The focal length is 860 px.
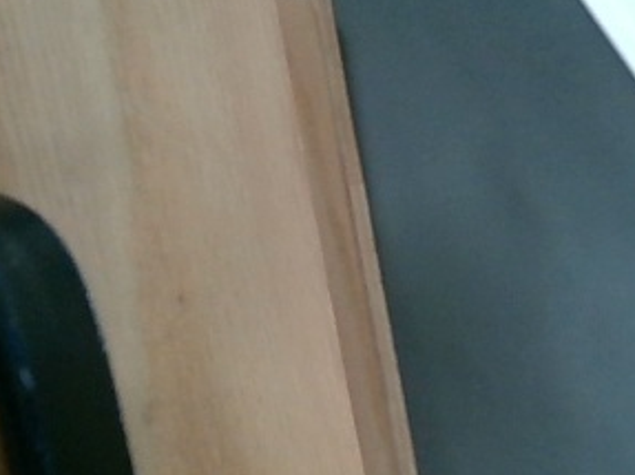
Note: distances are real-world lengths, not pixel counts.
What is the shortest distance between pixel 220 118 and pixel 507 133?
17.8cm

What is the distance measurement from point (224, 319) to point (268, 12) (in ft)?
0.280

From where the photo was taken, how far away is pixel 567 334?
35.7cm

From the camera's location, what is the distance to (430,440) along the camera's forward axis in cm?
40.8

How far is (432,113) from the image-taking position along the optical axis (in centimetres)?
37.5

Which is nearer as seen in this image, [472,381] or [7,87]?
[7,87]

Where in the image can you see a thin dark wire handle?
[12, 370]

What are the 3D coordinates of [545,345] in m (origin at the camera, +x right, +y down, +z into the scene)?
(0.100, 0.048, 0.364)

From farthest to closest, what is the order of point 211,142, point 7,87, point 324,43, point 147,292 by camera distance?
point 324,43 → point 211,142 → point 147,292 → point 7,87

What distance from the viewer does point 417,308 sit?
1.309ft

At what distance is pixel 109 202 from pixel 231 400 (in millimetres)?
53

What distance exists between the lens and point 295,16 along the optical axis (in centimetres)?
37.0

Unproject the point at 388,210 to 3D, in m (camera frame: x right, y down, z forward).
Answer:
(0.034, -0.012, 0.398)

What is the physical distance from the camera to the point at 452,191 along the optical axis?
0.376 metres

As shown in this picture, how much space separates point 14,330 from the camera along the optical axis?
0.109 metres

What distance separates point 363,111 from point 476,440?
16.2cm

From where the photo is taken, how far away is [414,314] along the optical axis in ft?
1.312

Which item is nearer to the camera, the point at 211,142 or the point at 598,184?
the point at 211,142
